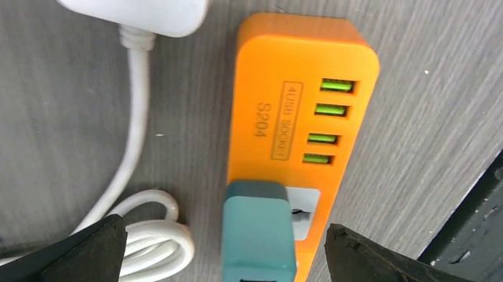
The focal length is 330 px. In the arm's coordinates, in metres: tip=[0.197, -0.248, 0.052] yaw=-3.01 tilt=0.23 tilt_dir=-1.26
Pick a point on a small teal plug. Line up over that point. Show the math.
Small teal plug: at (258, 257)
Where the gripper would land: (226, 226)
Error right in the picture ≈ 0.013 m
Error up in the picture ≈ 0.016 m, after correcting for the viewing angle (in raw pixels, the point is below the landing spot)
Picture right, in the arm's axes = (cos(yaw), sin(yaw)) = (cos(-3.01), sin(-3.01)) = (-0.991, -0.131)
Picture up, in the arm's axes = (-sin(yaw), cos(yaw)) = (0.131, -0.991)
Move = error right × picture right + error up × picture up = 0.013 × (-0.991, -0.131) + 0.016 × (0.131, -0.991) = (-0.011, -0.018) m
Target = tip + move = (0.197, -0.248) + (-0.011, -0.018) = (0.186, -0.266) m
Distance to move = √((-0.011)² + (-0.018)²) = 0.021 m
Lined up before moving (within 0.02 m)? 0.021 ≥ 0.02, so no
